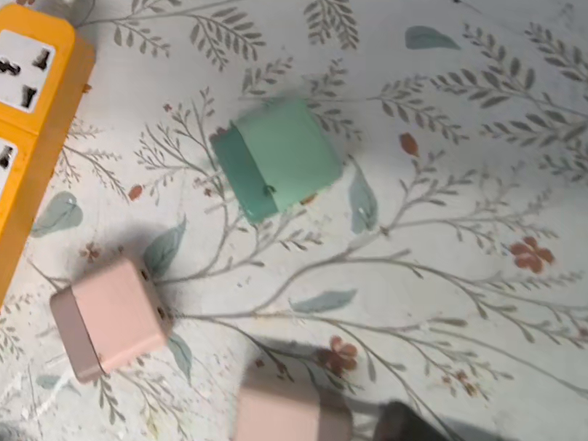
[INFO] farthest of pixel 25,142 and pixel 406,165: pixel 406,165
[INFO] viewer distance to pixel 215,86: 249 millimeters
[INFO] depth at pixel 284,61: 253 millimeters
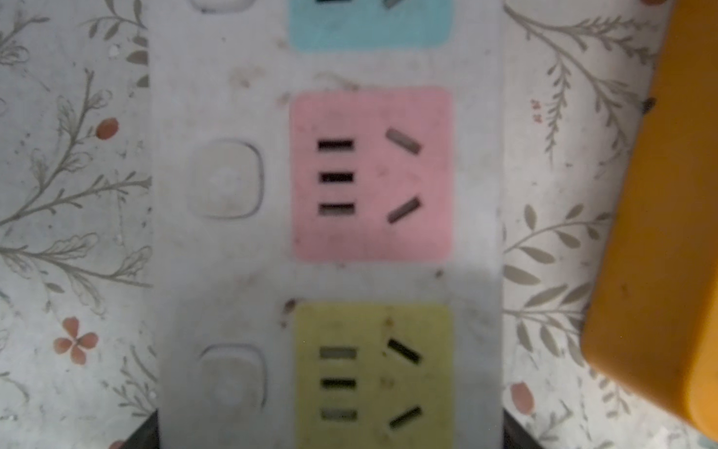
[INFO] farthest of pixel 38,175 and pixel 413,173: pixel 38,175
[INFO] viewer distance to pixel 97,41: 95 millimeters
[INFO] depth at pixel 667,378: 80 millimeters
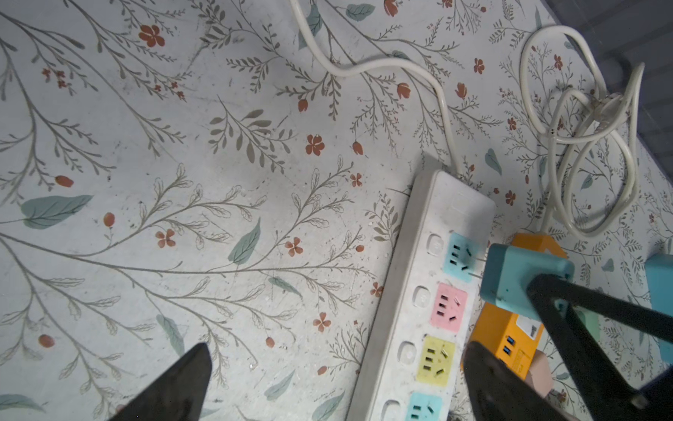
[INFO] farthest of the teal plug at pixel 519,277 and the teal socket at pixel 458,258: the teal socket
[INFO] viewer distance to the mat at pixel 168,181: 173 millimeters
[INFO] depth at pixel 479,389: 85 millimeters
